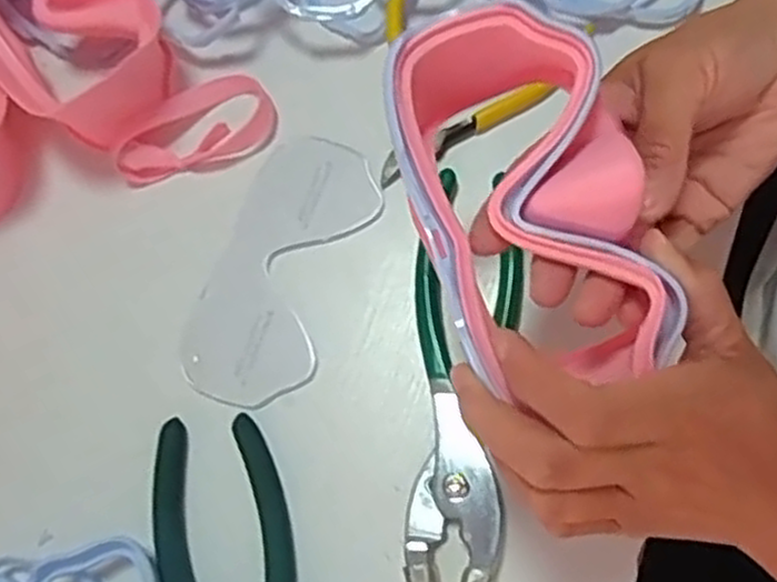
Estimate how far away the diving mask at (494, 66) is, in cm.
28.9
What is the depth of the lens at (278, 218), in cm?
40.3
